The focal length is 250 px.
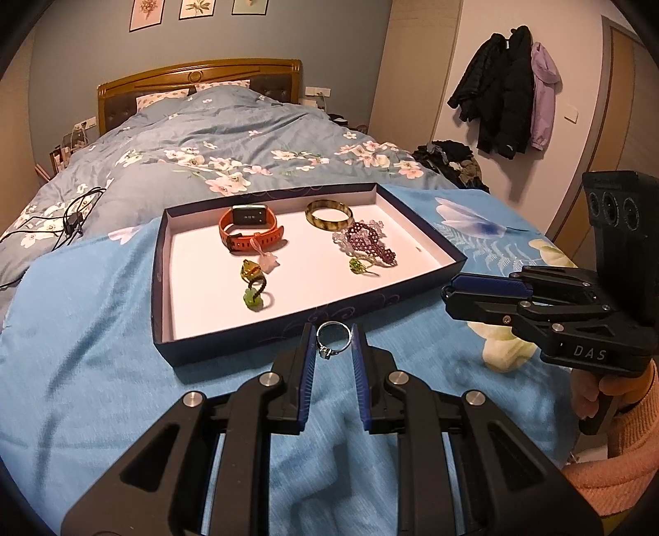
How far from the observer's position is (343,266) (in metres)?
0.26

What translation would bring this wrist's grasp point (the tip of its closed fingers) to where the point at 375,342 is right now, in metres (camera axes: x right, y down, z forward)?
(0.035, 0.027, 0.064)

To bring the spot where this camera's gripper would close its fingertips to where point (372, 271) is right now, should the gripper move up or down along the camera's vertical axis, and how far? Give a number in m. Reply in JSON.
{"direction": "up", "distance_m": 0.029}

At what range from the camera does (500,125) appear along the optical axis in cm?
107.8

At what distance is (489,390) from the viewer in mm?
166

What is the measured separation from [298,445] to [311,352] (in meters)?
0.08

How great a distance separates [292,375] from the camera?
8.3 cm

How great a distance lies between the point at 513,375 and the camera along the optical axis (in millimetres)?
176

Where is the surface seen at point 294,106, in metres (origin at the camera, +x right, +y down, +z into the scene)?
(-0.244, -1.037, 1.411)

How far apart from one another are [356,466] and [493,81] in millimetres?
1816

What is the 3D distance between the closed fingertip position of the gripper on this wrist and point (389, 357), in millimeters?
42

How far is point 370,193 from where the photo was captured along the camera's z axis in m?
0.37

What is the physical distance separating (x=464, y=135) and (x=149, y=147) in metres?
1.93

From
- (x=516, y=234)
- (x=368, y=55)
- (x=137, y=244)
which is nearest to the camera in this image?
(x=137, y=244)

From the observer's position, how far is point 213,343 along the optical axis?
0.493 feet

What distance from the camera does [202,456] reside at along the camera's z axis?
50 mm

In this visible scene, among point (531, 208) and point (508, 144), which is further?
point (531, 208)

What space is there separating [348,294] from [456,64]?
7.023ft

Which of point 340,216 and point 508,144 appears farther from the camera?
point 508,144

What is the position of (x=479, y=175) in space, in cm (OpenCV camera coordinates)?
(103.6, -63.3, 148.4)

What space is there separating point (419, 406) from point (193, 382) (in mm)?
151

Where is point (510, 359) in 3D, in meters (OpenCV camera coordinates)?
(0.175, 0.092, 0.191)

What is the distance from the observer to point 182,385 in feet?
0.46

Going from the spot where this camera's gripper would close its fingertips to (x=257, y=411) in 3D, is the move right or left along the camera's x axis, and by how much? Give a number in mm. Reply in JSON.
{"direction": "left", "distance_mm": 22}

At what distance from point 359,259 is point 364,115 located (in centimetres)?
267.5

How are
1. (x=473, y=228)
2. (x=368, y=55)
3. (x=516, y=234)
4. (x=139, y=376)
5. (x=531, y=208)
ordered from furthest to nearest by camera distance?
1. (x=368, y=55)
2. (x=531, y=208)
3. (x=516, y=234)
4. (x=473, y=228)
5. (x=139, y=376)

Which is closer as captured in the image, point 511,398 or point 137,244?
point 511,398
